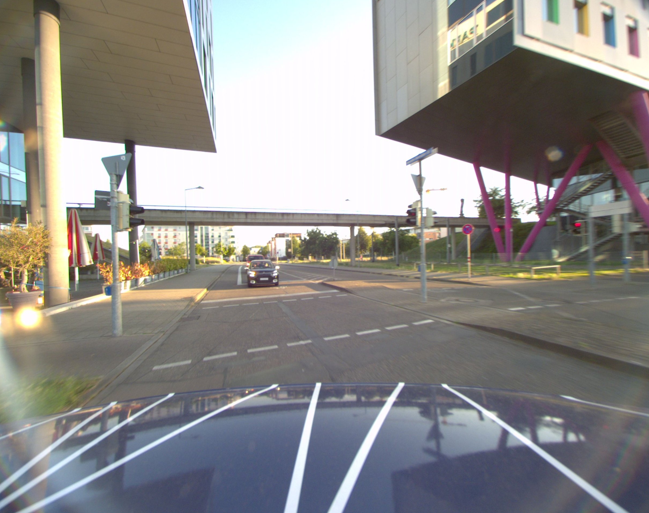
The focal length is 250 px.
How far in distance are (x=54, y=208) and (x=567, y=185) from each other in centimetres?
4038

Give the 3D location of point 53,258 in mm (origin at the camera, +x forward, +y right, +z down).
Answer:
(8149, -9271, 68)

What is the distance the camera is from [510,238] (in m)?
32.5

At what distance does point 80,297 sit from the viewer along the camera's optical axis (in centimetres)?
1162

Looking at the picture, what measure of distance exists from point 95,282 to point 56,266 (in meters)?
15.6

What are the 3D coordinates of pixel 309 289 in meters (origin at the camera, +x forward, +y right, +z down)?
(12.58, -0.80, 1.70)

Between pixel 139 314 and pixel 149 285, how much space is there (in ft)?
27.5

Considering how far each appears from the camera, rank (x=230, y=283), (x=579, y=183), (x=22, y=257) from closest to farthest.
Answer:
(x=22, y=257) < (x=230, y=283) < (x=579, y=183)

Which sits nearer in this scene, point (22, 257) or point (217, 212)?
point (22, 257)

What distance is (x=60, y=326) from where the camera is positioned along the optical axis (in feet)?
20.3

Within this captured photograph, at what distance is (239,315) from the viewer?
24.5 ft

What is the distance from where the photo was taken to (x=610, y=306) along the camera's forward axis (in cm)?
699

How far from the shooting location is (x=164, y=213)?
85.8ft

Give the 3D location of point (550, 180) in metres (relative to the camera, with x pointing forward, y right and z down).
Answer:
(36.41, 32.64, -11.02)

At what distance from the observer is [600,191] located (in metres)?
29.3

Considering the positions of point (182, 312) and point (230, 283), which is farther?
point (230, 283)

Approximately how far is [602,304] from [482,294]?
10.0 feet

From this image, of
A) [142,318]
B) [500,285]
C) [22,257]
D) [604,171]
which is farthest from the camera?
[604,171]

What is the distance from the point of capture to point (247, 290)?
1300 cm

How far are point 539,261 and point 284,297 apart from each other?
32765 millimetres

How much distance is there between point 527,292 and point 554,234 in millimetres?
34049

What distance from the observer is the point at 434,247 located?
54.1 metres

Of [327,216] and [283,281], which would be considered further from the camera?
[327,216]
